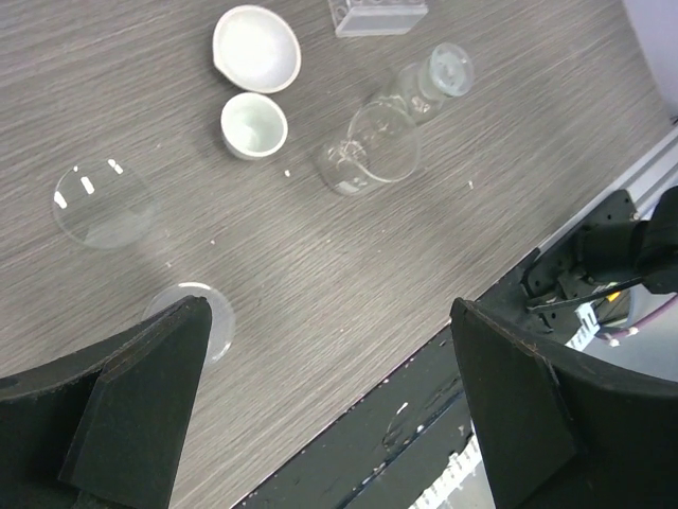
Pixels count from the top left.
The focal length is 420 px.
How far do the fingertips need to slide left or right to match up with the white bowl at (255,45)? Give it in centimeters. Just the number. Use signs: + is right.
-5.8

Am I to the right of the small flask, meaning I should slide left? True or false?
False

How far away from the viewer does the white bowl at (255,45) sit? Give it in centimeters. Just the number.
31.3

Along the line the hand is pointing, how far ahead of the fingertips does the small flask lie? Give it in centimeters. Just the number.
21.0

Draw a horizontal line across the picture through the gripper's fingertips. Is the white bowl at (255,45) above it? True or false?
True

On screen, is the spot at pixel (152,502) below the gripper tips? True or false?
True

